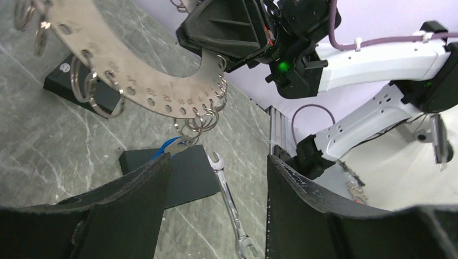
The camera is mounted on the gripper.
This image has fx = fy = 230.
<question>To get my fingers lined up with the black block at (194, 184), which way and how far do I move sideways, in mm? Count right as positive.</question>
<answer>-54</answer>
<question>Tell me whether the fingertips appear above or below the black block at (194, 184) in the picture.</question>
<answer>above</answer>
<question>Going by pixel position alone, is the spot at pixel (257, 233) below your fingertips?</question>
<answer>yes</answer>
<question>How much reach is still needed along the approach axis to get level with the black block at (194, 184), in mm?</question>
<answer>103</answer>
